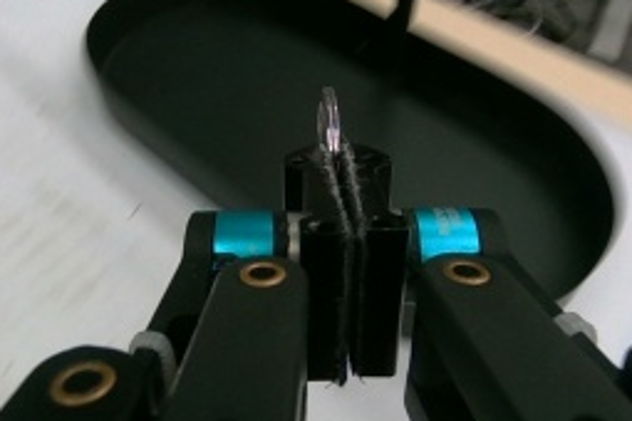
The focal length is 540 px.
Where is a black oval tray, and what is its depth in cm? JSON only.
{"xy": [219, 40], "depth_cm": 34.4}
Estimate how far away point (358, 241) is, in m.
0.090
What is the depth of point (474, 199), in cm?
26.9
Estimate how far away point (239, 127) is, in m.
0.295
